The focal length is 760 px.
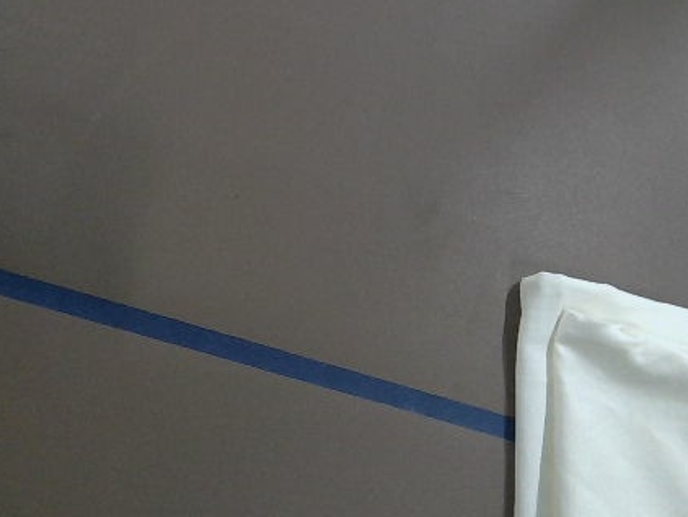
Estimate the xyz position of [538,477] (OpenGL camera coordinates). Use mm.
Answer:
(83, -93, -330)

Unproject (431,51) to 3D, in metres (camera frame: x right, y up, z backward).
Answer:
(0.044, 0.105, -0.381)

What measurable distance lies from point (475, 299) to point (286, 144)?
0.112 m

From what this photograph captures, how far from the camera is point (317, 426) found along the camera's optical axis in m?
0.317

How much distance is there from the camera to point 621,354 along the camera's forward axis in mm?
360

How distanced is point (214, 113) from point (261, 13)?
0.059 m

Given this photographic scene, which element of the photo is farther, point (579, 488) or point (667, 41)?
point (667, 41)

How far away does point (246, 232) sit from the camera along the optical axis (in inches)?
13.06

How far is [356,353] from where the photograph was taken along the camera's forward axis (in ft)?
1.080

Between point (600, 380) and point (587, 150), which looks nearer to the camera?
point (600, 380)

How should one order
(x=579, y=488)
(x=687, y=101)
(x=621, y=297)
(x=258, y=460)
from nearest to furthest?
(x=258, y=460) → (x=579, y=488) → (x=621, y=297) → (x=687, y=101)

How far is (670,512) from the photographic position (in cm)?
34.4

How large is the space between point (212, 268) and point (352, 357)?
71mm

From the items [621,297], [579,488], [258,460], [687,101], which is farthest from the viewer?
[687,101]

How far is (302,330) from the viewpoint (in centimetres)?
32.6

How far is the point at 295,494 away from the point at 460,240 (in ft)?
0.445

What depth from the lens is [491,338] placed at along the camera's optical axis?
1.138 ft

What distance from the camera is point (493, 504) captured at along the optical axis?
12.87 inches

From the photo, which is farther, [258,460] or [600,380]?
[600,380]

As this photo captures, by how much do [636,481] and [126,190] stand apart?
0.258 m

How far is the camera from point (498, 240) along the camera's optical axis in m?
0.361

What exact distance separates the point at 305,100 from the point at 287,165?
3.5cm

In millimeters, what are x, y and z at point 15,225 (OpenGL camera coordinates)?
(-134, 13, -307)
